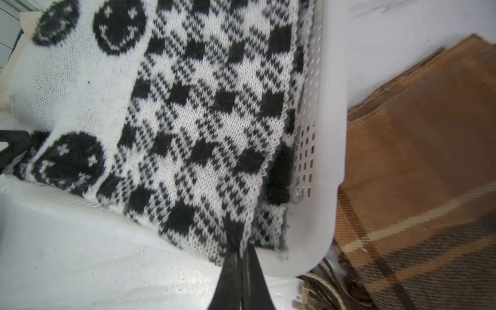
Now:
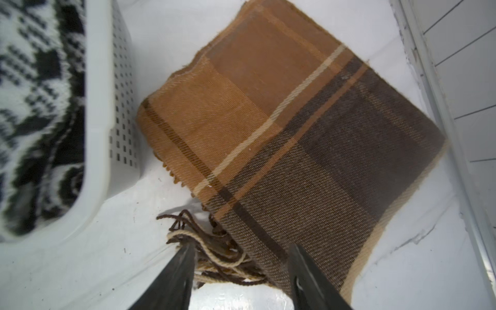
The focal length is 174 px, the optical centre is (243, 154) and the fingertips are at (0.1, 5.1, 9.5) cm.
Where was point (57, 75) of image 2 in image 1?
[278, 115]
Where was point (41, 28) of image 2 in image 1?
[277, 72]
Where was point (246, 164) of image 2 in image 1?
[416, 244]
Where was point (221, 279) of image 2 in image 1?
out of view
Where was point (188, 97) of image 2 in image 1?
[355, 146]
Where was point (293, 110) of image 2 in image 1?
[494, 202]
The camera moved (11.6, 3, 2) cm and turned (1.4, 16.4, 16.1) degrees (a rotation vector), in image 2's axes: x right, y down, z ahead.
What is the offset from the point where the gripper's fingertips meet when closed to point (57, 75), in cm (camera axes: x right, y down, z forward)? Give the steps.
Match in image 1: (278, 115)
Lens distortion: small
Without the rotation = (278, 115) rotated by (-1.4, -16.4, -16.1) degrees = (217, 119)
Disparity in x = 217 - 57 = 160 px
Pixels from centre = 217 - 243 = -26 px
Depth = (focal length · move right - pixels from centre · move ahead) / disparity = (174 · 11.6 - (-26) · 2) / 160 = (2018.4 - (-52)) / 160 = 2070.4 / 160 = 12.9 cm
Right of the camera ≈ -13.8 cm
Down from the camera ≈ -5.5 cm
Offset = (right, down, depth) - fingertips = (-13.8, -5.5, 12.9) - (0.1, 5.1, 9.5) = (-13.9, -10.6, 3.4) cm
Would closing now pinch that exact spot? no
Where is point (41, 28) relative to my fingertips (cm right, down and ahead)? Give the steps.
Match in image 1: (277, 72)
Lens distortion: small
Without the rotation = (277, 72) rotated by (-1.4, -16.4, -16.1) degrees = (204, 78)
Disparity in x = 204 - 41 = 163 px
Pixels from centre = 204 - 243 = -39 px
Depth = (focal length · move right - pixels from centre · move ahead) / disparity = (174 · 11.6 - (-39) · 2) / 163 = (2018.4 - (-78)) / 163 = 2096.4 / 163 = 12.9 cm
Right of the camera ≈ -15.0 cm
Down from the camera ≈ -8.8 cm
Offset = (right, down, depth) - fingertips = (-15.0, -8.8, 12.9) - (0.1, 5.1, 9.5) = (-15.1, -13.9, 3.4) cm
Would closing now pinch that exact spot? no
